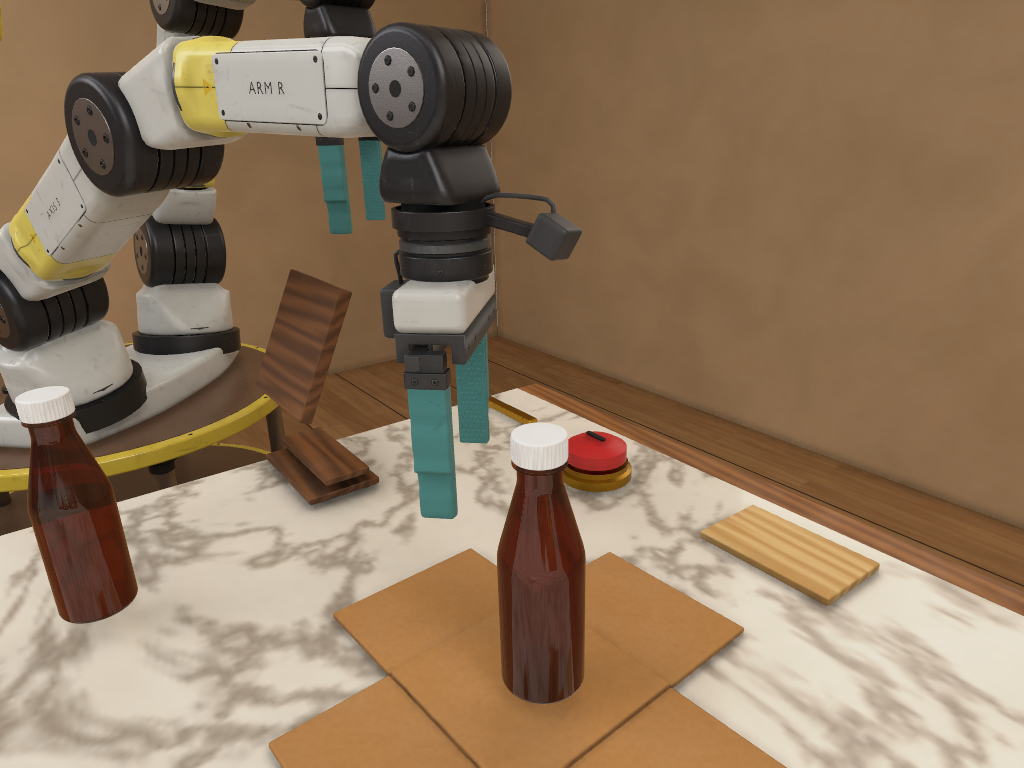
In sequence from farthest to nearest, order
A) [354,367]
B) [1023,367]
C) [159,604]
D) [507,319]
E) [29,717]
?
[507,319], [354,367], [1023,367], [159,604], [29,717]

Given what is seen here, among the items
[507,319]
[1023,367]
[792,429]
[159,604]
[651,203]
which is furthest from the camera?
[507,319]

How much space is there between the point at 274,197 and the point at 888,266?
107.73 inches

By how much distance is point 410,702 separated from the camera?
480 millimetres

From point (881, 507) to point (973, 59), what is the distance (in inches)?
56.59

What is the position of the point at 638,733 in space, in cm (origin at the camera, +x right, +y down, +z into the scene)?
(8.1, 22.2, 45.1)

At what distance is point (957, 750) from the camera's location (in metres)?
0.439

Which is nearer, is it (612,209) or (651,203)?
(651,203)

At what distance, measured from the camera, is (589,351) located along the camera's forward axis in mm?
3849

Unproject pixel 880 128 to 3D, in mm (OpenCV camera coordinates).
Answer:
(1234, -855, 2371)

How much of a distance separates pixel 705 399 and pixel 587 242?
1.029 m

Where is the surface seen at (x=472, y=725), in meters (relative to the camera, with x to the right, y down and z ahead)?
(-0.025, 0.220, 0.457)

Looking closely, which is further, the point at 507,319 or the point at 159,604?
the point at 507,319

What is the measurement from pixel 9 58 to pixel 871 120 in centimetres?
321.9

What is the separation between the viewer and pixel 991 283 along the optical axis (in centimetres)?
220.9

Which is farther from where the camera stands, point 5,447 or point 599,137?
point 599,137

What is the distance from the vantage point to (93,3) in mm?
2873

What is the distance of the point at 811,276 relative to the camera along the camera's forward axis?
8.840ft

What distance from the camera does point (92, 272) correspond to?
0.831 metres

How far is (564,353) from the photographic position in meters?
4.031

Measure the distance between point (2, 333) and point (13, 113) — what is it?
257.4 centimetres

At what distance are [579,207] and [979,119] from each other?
1.856 metres

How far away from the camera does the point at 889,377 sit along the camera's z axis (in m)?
2.539
